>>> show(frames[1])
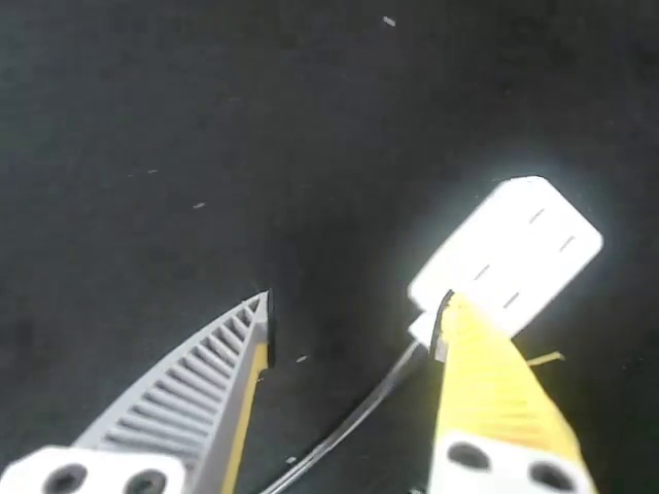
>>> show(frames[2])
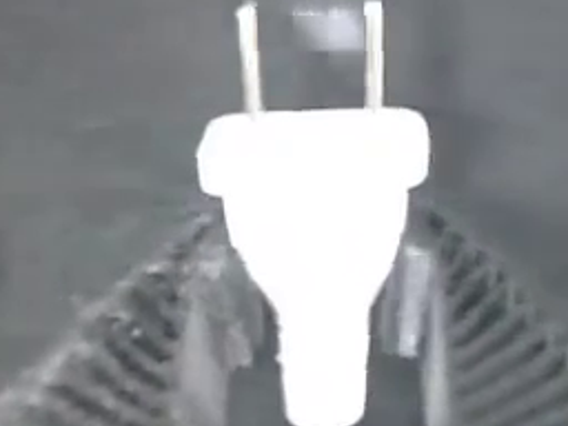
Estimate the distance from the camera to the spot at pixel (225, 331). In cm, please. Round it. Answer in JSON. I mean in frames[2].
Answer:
{"answer_cm": 11}
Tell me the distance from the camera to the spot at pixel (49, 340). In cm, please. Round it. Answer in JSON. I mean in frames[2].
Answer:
{"answer_cm": 13}
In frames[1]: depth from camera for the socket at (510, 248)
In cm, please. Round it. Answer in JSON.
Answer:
{"answer_cm": 13}
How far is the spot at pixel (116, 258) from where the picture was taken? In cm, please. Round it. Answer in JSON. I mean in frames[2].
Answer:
{"answer_cm": 13}
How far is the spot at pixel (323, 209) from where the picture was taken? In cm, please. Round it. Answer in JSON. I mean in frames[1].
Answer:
{"answer_cm": 15}
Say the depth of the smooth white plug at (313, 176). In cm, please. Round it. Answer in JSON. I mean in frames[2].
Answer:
{"answer_cm": 11}
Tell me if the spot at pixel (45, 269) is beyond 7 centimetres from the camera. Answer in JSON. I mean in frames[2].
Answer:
{"answer": true}
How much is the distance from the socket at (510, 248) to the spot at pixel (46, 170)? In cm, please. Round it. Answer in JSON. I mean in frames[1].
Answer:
{"answer_cm": 14}
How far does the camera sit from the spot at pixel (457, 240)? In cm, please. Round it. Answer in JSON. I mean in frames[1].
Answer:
{"answer_cm": 14}
